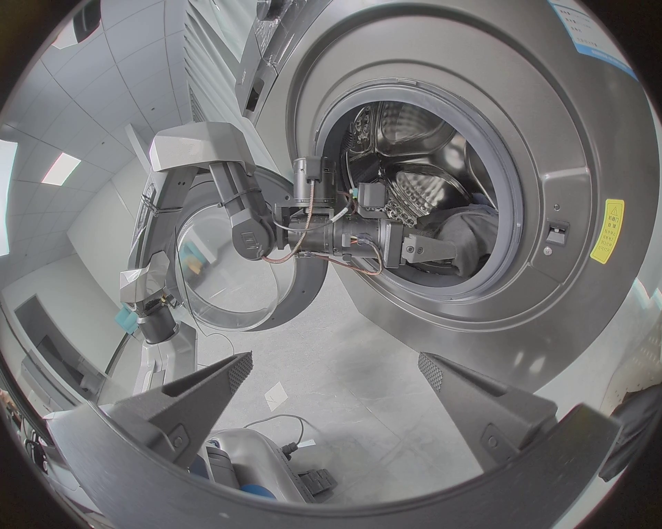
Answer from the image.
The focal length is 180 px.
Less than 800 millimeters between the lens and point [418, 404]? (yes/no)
yes
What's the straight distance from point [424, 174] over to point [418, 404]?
635 millimeters
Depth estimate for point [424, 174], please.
442 millimeters
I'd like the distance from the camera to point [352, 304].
778 millimeters
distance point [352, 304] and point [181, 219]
688 millimeters
